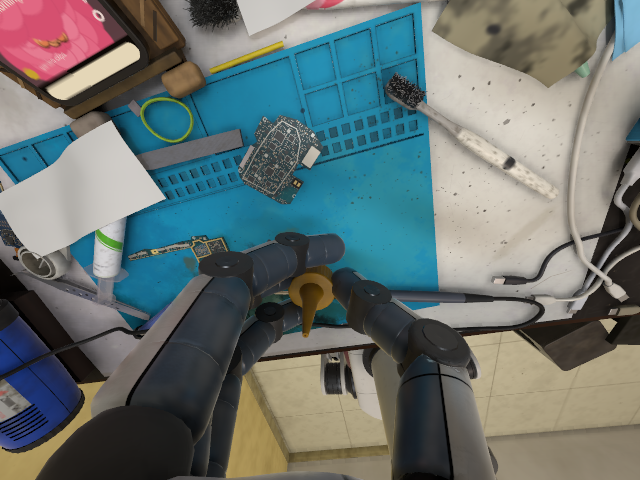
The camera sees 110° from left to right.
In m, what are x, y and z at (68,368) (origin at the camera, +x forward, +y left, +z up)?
(0.263, 0.296, -0.151)

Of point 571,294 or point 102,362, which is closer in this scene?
point 571,294

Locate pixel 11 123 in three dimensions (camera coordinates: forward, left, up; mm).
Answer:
(174, 239, 90)

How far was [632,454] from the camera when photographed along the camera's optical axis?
1.48m

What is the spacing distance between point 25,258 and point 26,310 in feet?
0.22

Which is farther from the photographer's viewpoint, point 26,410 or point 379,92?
point 26,410

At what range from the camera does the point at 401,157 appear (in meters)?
0.18

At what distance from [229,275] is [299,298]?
0.07m

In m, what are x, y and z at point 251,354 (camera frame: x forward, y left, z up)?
(0.102, 0.031, -0.052)

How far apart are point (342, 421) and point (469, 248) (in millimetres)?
1942

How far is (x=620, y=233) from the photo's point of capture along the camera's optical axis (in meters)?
0.20

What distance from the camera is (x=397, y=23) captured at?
0.14m

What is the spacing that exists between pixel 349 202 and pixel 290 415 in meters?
1.94

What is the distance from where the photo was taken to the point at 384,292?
0.361 feet

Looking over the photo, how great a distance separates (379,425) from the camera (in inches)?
65.03

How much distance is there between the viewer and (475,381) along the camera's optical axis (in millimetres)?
1436

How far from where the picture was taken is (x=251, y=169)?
181mm

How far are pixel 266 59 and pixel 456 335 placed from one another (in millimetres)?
195

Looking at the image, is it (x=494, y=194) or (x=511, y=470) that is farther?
(x=511, y=470)

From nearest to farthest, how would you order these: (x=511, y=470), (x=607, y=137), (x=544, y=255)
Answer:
(x=607, y=137), (x=544, y=255), (x=511, y=470)

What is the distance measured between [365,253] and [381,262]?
1.9 cm

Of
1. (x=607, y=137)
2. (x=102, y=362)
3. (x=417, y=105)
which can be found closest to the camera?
(x=417, y=105)

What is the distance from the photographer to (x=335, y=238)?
0.11 metres
